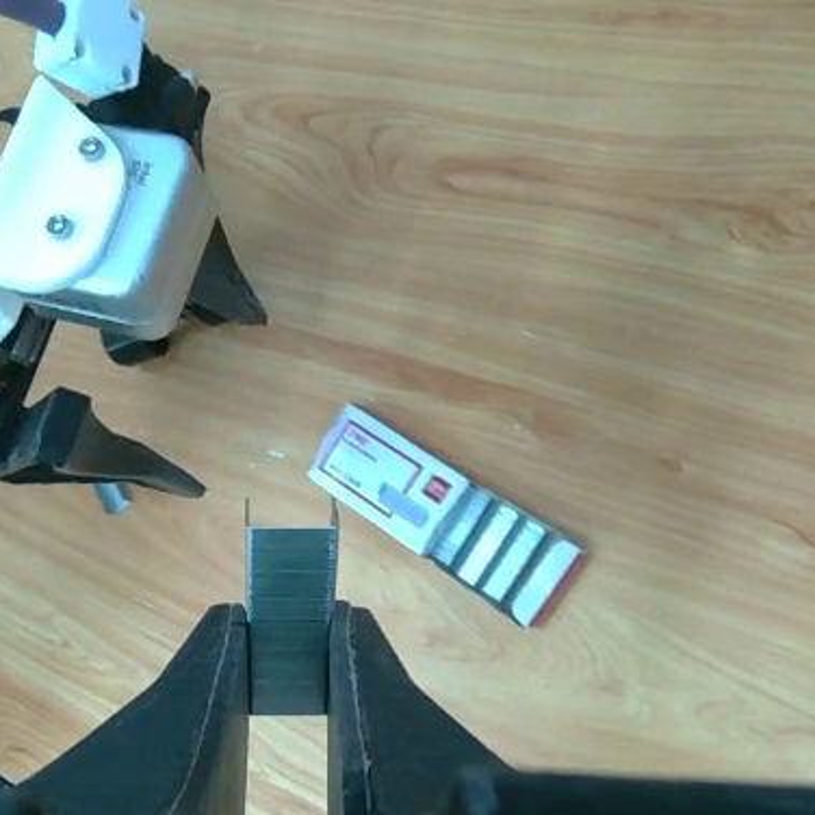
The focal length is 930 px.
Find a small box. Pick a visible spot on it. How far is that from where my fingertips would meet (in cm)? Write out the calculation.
Where the fingertips would meet: at (245, 628), depth ≈ 14.9 cm
Small box: at (506, 553), depth ≈ 38.6 cm
Ahead = object depth − fingertip depth = 38.6 − 14.9 = 23.7 cm
Right of the fingertips ≈ 9.8 cm
Down from the fingertips ≈ -0.2 cm
Distance = √(ahead² + right² + down²) = √(23.7² + 9.8² + (-0.2)²) = 25.6 cm
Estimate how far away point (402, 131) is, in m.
0.440
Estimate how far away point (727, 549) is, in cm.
35.3
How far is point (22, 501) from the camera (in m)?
0.515
